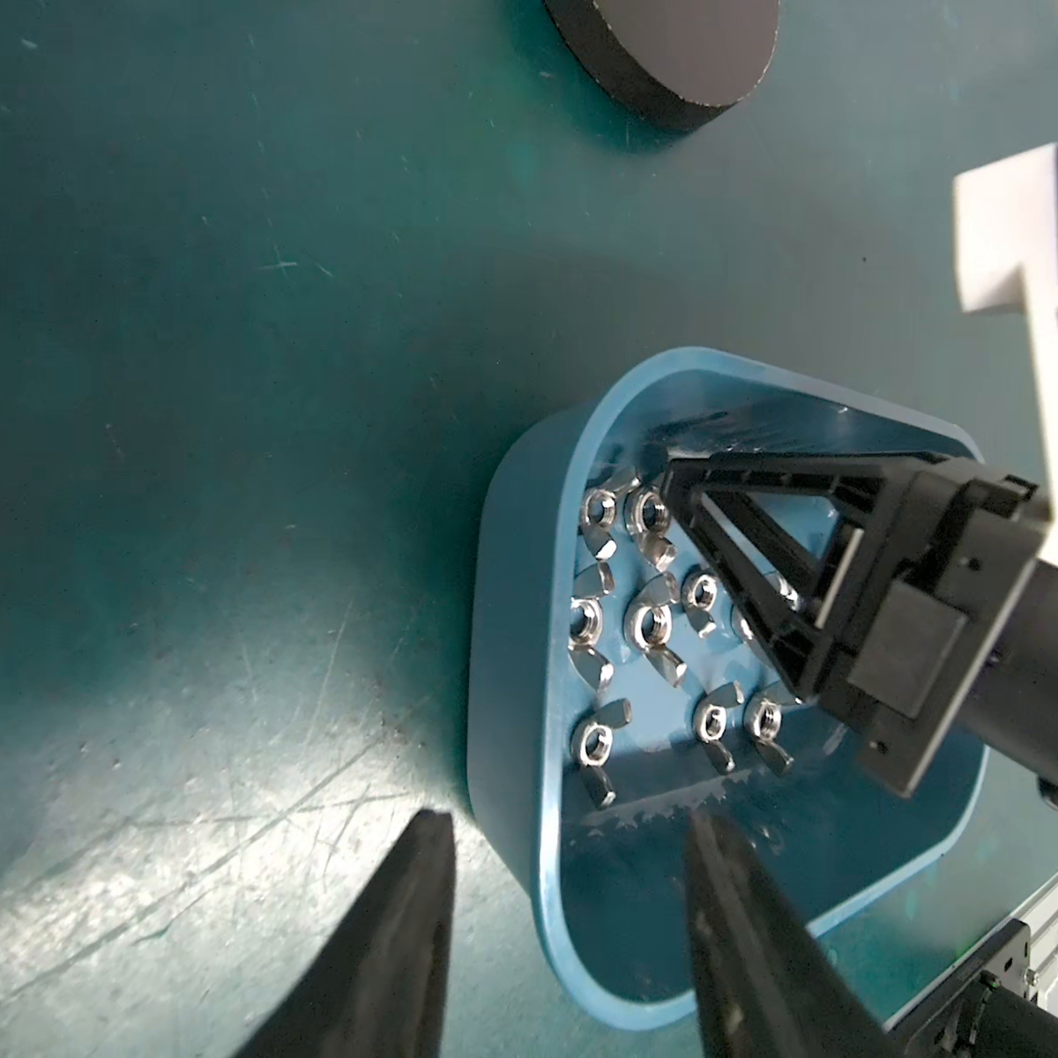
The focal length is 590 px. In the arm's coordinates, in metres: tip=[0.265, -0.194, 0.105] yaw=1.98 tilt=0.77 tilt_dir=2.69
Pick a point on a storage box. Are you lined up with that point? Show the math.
Storage box: pixel (499, 569)
Going straight down, the gripper lands at: (384, 704)
Offset right in the picture ~ 0.022 m
Offset up in the picture ~ 0.037 m
Picture right, in the arm's axes = (cos(yaw), sin(yaw)) = (cos(1.98), sin(1.98)) = (-0.398, 0.917)
Picture up, in the arm's axes = (-sin(yaw), cos(yaw)) = (-0.917, -0.398)
Move = offset right * picture right + offset up * picture up = 0.022 * (-0.398, 0.917) + 0.037 * (-0.917, -0.398) = (-0.043, 0.005) m
New position = tip + move = (0.265, -0.194) + (-0.043, 0.005) = (0.222, -0.189) m
Length of the move = sqrt((-0.043)**2 + 0.005**2) = 0.043 m
Lined up (within 0.02 m)? 0.043 >= 0.02, so no
